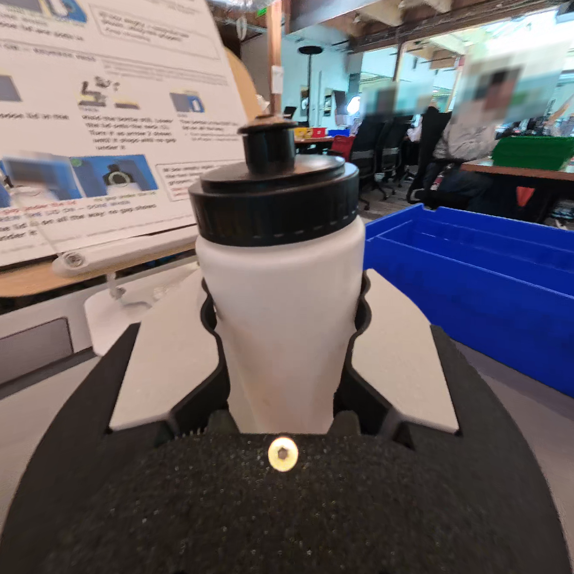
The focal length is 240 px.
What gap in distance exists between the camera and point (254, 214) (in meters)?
0.068

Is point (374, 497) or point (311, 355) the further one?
point (311, 355)

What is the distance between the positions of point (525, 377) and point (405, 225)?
276 millimetres

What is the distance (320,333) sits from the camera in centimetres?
9.5

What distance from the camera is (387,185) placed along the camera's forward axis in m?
4.023

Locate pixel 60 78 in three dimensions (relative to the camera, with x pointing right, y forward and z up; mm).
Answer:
(-198, 210, 182)

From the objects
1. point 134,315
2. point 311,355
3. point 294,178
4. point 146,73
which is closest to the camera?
point 294,178

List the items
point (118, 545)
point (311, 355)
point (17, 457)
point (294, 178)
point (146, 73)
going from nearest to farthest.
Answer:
1. point (118, 545)
2. point (294, 178)
3. point (311, 355)
4. point (17, 457)
5. point (146, 73)

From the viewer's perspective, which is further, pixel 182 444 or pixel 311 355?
pixel 311 355

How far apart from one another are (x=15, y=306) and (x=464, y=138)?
9.822 feet

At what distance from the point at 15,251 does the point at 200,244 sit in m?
0.200

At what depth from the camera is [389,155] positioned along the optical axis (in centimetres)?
328.0

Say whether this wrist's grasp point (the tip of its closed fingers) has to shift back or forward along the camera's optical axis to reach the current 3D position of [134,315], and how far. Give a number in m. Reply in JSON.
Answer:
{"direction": "forward", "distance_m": 0.193}

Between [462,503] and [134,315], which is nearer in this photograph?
[462,503]

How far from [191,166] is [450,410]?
30.7 cm

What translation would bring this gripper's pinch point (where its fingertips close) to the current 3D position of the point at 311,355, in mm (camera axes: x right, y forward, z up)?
(11, -42, -39)

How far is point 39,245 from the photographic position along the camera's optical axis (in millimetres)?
191

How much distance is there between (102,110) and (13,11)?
8.3 centimetres

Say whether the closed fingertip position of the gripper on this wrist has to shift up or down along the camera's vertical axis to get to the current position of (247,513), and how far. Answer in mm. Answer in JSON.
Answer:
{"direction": "down", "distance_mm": 49}

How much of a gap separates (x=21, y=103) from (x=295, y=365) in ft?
0.979

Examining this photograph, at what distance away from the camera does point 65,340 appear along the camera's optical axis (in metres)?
0.302

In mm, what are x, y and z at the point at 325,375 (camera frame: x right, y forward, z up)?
(18, 113, -42)

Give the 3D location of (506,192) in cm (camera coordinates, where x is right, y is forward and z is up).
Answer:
(147.1, 161.3, 63.2)

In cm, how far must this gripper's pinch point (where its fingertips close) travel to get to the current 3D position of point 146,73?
28.0

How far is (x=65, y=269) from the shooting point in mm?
191

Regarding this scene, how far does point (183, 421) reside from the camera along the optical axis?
0.207 feet

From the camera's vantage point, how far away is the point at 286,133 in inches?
3.00
